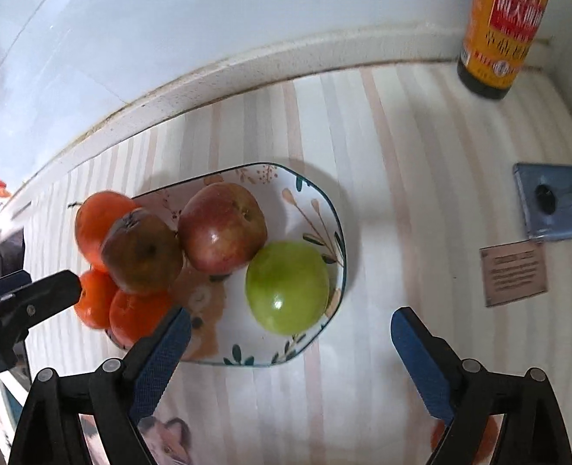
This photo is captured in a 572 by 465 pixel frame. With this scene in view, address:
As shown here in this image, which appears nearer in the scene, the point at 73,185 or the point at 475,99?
the point at 475,99

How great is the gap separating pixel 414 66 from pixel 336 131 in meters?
0.126

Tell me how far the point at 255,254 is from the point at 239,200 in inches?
1.52

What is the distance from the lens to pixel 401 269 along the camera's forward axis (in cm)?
19.3

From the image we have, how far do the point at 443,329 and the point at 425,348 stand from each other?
0.418 ft

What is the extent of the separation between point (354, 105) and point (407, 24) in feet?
0.374

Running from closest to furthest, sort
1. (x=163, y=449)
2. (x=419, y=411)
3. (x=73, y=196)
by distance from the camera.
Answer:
(x=419, y=411) → (x=163, y=449) → (x=73, y=196)

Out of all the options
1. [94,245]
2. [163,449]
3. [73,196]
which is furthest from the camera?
[73,196]

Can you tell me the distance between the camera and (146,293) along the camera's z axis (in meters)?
0.171

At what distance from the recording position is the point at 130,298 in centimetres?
19.0

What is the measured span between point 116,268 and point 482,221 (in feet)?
0.933

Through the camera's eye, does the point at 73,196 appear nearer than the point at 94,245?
No

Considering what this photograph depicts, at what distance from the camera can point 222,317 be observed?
216mm

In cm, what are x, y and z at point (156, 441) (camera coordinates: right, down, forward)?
(-15.4, 24.5, 21.6)

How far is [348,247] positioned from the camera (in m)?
0.208

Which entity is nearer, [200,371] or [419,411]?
[419,411]

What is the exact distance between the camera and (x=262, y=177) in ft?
0.711

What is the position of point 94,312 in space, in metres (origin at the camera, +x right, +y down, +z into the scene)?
(-0.182, 0.075, 0.199)

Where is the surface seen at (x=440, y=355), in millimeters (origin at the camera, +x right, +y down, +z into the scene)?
(52, 41, 72)

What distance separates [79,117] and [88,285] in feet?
0.780

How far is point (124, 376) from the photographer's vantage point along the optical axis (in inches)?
2.54

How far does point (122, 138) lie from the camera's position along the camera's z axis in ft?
1.038

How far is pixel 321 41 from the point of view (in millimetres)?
214
